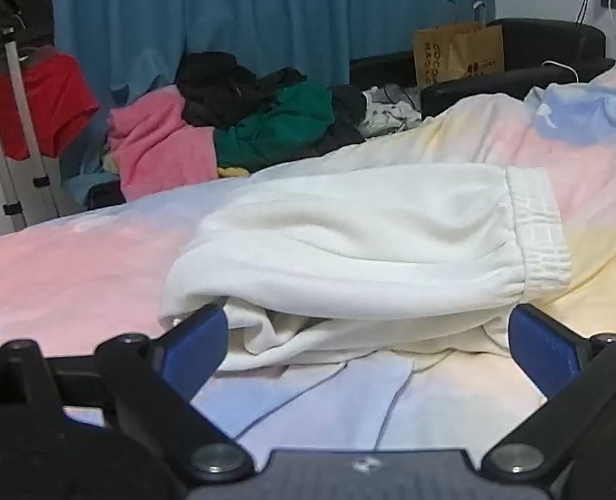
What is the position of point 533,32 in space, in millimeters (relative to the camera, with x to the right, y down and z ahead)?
(753, -730, 1491)

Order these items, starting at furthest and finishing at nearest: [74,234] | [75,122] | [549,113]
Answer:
[75,122] → [549,113] → [74,234]

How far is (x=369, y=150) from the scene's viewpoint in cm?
74.5

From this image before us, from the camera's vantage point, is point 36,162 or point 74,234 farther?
point 36,162

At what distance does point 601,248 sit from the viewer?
461mm

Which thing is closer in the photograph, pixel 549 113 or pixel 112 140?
pixel 549 113

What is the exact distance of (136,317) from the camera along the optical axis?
47.7 cm

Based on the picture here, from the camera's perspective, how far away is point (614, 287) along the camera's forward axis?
41.3 cm

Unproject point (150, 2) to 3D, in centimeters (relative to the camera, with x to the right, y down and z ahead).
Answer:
(-54.7, -80.1, 149.9)

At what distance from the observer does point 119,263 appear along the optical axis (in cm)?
57.7

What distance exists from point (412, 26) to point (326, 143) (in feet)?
2.845

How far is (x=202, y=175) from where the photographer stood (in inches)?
50.02

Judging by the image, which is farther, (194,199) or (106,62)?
(106,62)

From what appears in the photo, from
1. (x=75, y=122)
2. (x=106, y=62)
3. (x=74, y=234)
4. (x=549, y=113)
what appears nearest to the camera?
(x=74, y=234)

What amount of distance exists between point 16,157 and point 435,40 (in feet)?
4.494

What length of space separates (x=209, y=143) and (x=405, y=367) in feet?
3.634

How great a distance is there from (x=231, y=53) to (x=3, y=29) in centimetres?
81.4

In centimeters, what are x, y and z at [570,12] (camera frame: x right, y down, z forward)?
(90.7, -82.5, 147.7)

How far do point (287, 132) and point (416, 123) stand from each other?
442mm

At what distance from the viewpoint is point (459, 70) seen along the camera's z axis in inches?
59.80

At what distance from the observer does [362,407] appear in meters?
0.340

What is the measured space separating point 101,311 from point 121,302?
2.3 cm

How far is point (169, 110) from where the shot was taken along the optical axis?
4.760ft
